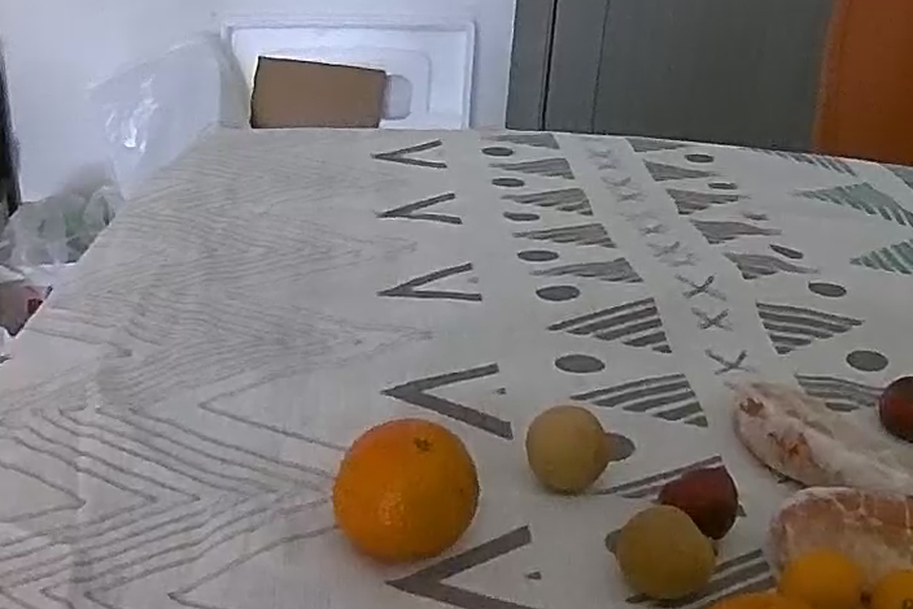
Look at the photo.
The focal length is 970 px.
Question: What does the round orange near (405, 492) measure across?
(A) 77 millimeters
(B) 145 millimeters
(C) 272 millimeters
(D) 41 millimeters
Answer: D

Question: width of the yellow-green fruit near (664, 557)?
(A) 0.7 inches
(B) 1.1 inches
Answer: B

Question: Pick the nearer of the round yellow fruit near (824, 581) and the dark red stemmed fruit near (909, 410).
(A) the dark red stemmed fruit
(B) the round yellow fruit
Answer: B

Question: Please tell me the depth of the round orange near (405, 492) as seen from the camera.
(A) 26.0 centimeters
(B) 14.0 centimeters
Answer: A

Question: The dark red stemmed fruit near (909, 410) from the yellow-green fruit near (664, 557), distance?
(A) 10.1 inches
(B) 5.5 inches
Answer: B

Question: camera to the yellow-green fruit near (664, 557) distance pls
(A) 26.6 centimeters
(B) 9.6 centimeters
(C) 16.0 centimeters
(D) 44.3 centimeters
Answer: A

